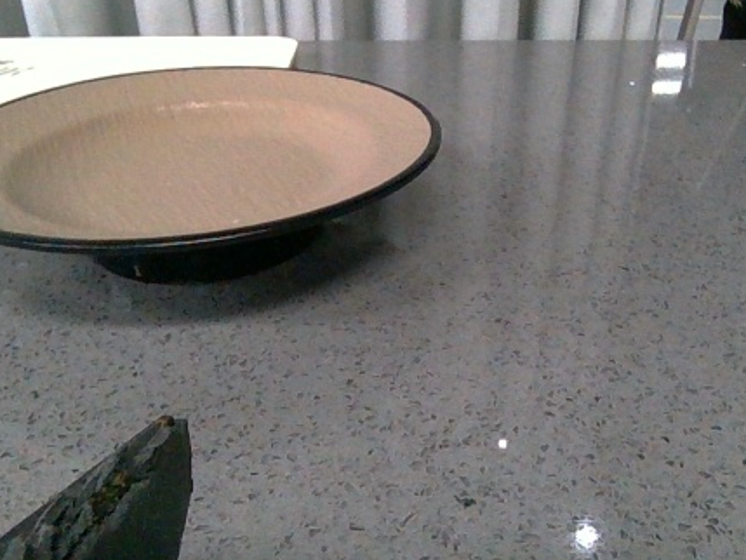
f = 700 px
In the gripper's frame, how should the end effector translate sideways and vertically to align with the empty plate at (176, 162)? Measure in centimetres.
12.7 centimetres to the left, 5.8 centimetres down
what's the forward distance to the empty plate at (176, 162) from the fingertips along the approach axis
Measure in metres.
0.272 metres
